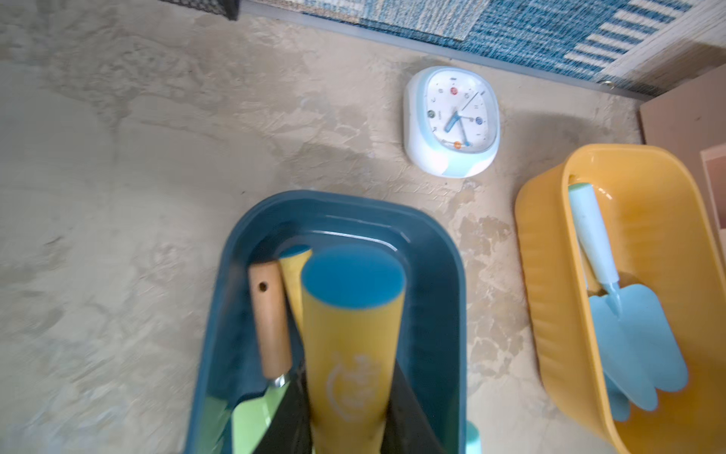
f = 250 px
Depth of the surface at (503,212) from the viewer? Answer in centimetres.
27.0 cm.

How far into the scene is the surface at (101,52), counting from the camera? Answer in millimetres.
220 mm.

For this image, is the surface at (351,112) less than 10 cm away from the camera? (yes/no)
No.

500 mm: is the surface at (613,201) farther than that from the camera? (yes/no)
No.

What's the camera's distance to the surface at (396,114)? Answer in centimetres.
26.4 cm.

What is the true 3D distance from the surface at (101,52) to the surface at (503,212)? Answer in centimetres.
40.2 cm.

